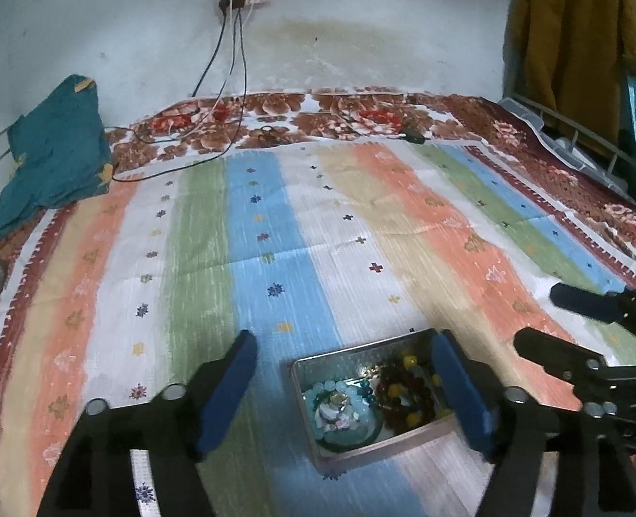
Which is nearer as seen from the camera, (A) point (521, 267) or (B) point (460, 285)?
(B) point (460, 285)

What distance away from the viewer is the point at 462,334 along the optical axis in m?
0.33

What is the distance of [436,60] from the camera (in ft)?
3.06

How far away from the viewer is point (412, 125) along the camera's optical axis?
0.88 m

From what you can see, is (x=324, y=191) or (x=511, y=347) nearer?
(x=511, y=347)

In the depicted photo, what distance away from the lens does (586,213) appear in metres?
0.57

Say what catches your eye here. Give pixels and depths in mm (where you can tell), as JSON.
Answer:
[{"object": "pale aqua bead bracelet", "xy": [339, 407]}, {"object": "striped bedspread", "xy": [262, 241], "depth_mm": 460}]

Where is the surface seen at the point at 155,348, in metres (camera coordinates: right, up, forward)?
(-0.197, -0.106, 0.307)

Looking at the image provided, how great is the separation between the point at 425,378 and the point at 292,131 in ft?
2.45

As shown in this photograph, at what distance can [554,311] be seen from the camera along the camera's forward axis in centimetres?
34.8

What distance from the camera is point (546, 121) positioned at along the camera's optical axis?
0.89m

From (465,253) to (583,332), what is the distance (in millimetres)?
245

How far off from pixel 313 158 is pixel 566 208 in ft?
2.31

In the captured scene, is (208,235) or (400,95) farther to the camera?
(400,95)

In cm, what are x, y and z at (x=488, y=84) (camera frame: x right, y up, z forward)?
(75.9, 81.0, 102.5)

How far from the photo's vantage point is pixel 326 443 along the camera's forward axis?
238 millimetres

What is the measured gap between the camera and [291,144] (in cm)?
75.9

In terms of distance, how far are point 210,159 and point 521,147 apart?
108.2 cm
